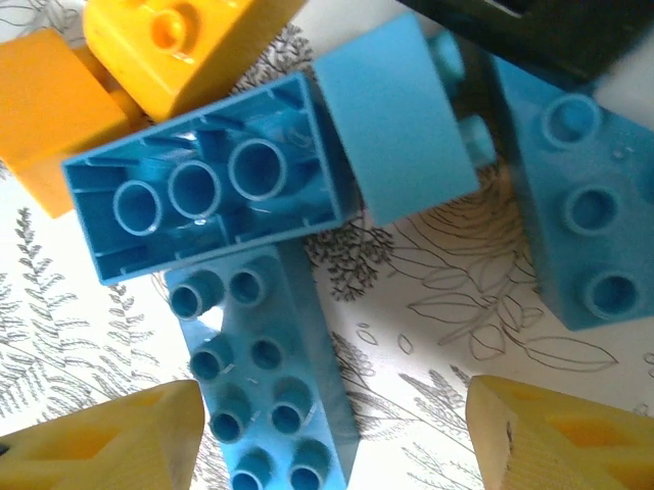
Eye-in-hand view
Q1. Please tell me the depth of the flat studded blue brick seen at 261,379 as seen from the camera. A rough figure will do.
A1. The camera is 4 inches from the flat studded blue brick seen at 261,379.

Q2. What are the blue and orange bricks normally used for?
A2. They are normally used as toys for building things by joining them together.

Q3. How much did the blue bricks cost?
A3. Can't tell from the photo.

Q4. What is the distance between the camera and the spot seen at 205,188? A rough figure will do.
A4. That's 4 inches.

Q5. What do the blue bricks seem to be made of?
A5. They seem to be made of plastic.

